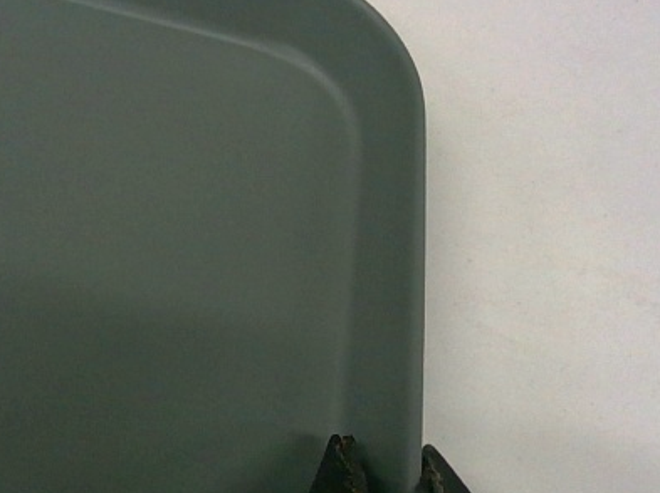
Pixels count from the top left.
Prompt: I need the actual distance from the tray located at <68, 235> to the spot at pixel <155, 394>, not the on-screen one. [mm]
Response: 34 mm.

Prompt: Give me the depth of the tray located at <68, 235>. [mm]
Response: 116 mm.

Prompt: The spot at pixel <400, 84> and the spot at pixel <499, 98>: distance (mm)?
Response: 42 mm.

